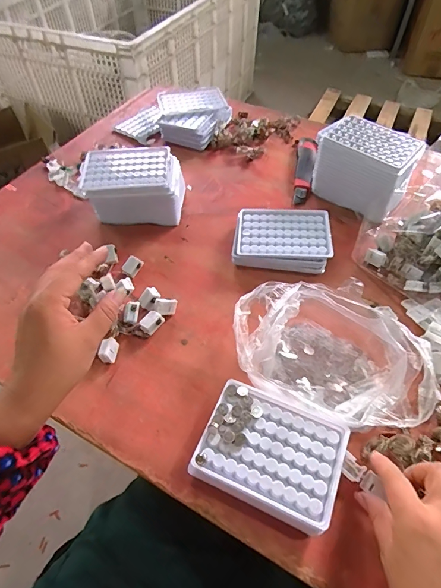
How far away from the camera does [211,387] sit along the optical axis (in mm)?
424

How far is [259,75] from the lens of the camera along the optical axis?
7.162ft

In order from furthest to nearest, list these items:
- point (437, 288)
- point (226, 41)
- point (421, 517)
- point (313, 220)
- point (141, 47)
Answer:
point (226, 41) > point (141, 47) > point (313, 220) > point (437, 288) > point (421, 517)

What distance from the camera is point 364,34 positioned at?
2.12 meters

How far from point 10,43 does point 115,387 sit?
124.8 cm

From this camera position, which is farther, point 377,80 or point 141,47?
point 377,80

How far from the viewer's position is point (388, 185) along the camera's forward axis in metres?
0.53

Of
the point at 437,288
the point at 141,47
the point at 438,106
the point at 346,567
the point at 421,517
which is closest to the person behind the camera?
the point at 421,517

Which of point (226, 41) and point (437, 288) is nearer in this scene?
point (437, 288)

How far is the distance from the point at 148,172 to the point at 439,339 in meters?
0.45

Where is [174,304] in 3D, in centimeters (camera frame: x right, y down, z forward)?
(-5.9, 1.4, 47.4)

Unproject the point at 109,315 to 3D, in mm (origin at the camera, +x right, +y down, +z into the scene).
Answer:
(-102, 19, 338)

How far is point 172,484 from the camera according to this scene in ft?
1.17

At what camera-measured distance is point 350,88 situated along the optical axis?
204.2 cm

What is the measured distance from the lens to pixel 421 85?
73.32 inches

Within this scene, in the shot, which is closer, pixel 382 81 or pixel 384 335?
pixel 384 335

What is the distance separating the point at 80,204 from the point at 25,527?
0.69 m

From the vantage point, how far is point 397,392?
1.244 feet

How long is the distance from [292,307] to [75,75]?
1.13m

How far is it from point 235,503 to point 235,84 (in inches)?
70.37

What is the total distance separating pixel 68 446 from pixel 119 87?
3.347 feet

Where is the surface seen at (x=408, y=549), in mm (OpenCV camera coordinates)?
(135, 183, 264)

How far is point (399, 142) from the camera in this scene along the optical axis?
54.9 centimetres
